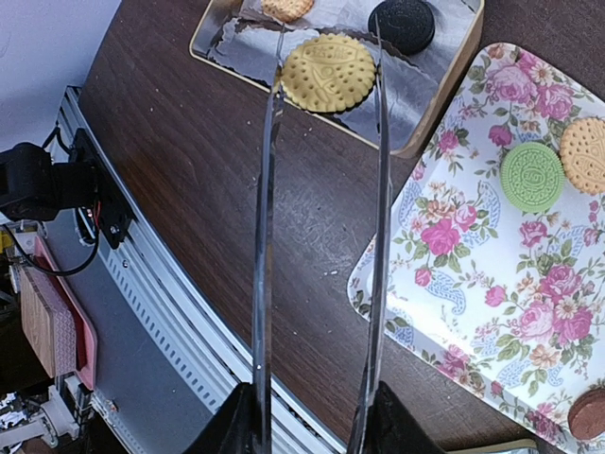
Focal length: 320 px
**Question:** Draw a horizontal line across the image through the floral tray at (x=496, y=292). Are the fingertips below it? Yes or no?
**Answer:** Yes.

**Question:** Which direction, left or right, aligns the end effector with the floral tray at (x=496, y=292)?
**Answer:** right

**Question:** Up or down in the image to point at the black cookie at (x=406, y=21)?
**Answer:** up

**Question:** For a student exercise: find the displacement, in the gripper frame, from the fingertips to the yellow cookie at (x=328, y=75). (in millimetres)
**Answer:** right by 8 / up by 96 / forward by 100

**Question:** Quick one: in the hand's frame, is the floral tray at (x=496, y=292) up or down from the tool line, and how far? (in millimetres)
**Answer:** down by 31

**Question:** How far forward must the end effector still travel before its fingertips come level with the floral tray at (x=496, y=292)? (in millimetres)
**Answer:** 93

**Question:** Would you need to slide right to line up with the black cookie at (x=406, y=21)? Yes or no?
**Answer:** Yes.

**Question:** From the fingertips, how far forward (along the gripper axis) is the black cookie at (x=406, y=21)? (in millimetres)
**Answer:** 155

